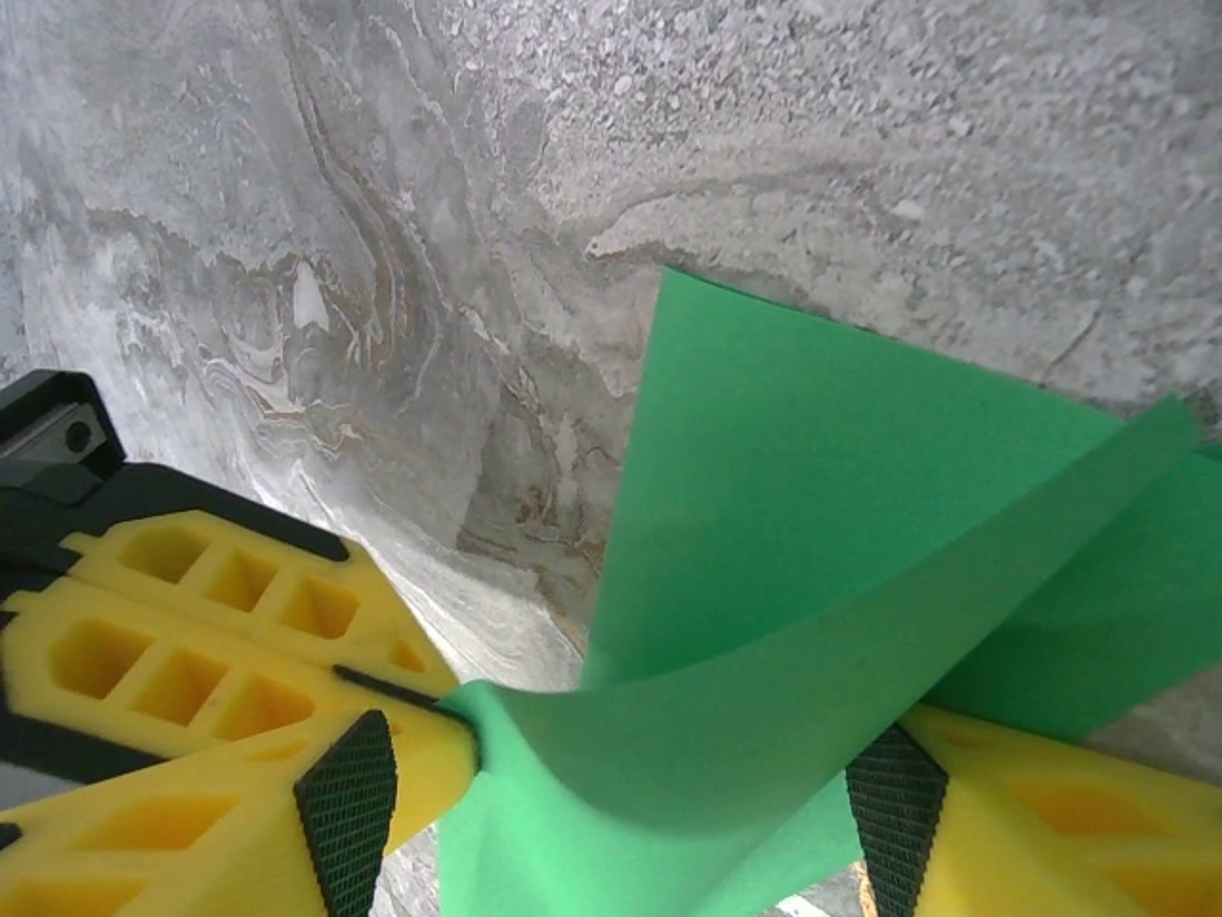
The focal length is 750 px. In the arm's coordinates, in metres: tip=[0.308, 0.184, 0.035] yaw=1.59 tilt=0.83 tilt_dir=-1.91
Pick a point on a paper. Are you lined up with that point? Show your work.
Paper: pixel (821, 535)
Going straight down, the gripper lands at: (729, 682)
Offset right in the picture ≈ 0.014 m
Offset up in the picture ≈ 0.025 m
Picture right, in the arm's axes = (cos(yaw), sin(yaw)) = (cos(1.59), sin(1.59)) = (-0.019, 1.000)
Picture up, in the arm's axes = (-sin(yaw), cos(yaw)) = (-1.000, -0.019)
Move = offset right · picture right + offset up · picture up = 0.014 · (-0.019, 1.000) + 0.025 · (-1.000, -0.019) = (-0.025, 0.014) m
Target = tip + move = (0.308, 0.184) + (-0.025, 0.014) = (0.283, 0.198) m
Length of the move = √((-0.025)² + 0.014²) = 0.029 m
Lined up (within 0.02 m)? 0.029 ≥ 0.02, so no
